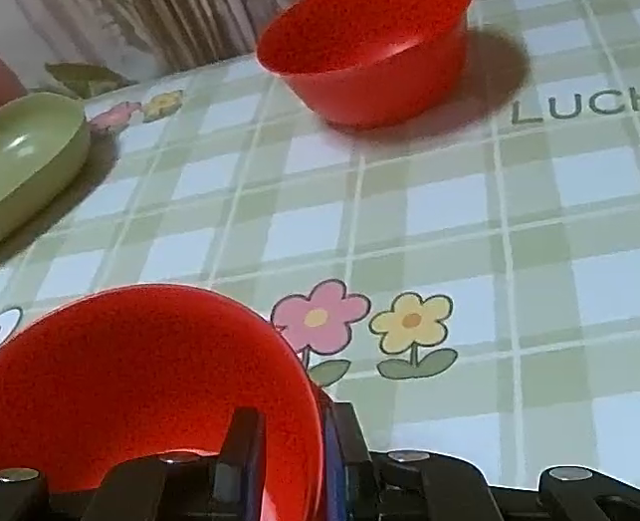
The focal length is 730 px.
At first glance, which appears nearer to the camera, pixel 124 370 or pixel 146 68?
pixel 124 370

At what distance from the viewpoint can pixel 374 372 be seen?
0.27 metres

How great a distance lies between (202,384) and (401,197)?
6.72 inches

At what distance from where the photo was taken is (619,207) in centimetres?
28.0

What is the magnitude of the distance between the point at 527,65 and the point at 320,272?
16.6 centimetres

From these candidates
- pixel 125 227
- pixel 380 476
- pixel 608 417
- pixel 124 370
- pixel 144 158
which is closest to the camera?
pixel 380 476

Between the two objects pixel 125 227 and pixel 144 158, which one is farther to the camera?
pixel 144 158

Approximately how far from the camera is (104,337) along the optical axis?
0.19 metres

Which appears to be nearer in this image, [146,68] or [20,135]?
[20,135]

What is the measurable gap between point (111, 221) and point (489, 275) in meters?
0.22

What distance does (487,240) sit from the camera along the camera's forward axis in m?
0.29

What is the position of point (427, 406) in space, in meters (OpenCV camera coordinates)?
(0.037, 0.050, 0.248)

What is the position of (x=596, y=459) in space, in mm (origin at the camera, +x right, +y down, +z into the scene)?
(84, 61, 210)

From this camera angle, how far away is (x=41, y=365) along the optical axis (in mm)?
186

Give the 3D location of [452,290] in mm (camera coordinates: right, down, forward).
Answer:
(51, 12, 283)

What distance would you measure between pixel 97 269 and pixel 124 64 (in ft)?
0.94

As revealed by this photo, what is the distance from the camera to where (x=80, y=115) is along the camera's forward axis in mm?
456

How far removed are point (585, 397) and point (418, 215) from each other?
0.12m

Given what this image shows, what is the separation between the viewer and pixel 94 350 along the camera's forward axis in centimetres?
18.9

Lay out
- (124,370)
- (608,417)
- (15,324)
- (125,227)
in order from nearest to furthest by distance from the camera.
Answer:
(124,370), (608,417), (15,324), (125,227)

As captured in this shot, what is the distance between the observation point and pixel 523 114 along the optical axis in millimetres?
346

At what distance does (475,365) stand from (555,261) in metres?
0.05

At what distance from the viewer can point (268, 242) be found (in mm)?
344
